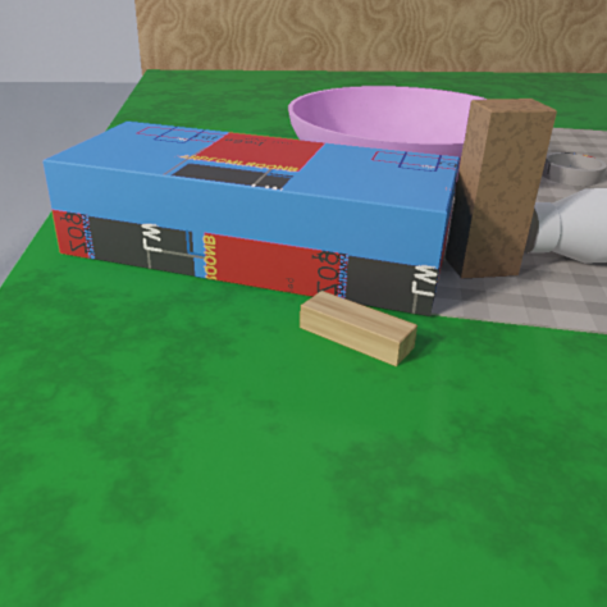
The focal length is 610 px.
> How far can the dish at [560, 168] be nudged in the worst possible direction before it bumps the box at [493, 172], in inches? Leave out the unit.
6.5
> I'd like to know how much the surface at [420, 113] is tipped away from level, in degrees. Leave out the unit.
56
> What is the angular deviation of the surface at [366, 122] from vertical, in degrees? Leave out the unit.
44
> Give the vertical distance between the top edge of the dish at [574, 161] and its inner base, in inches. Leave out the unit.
0.4
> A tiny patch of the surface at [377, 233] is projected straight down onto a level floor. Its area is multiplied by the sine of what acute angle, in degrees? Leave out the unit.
0
